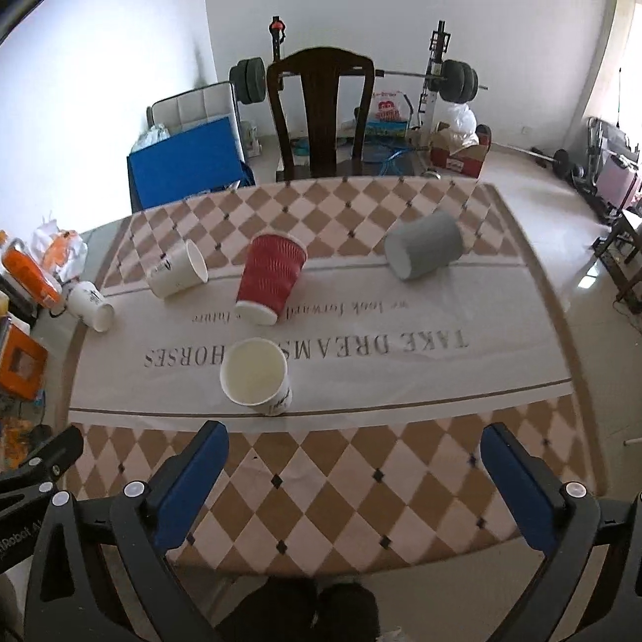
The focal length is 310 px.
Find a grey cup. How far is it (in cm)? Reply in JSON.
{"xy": [418, 246], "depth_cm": 41.1}
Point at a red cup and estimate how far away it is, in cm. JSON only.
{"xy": [275, 258], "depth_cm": 39.3}
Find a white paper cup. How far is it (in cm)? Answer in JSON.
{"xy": [252, 374], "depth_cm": 31.6}
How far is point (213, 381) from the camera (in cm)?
38.6
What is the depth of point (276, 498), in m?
0.319
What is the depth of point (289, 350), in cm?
41.1
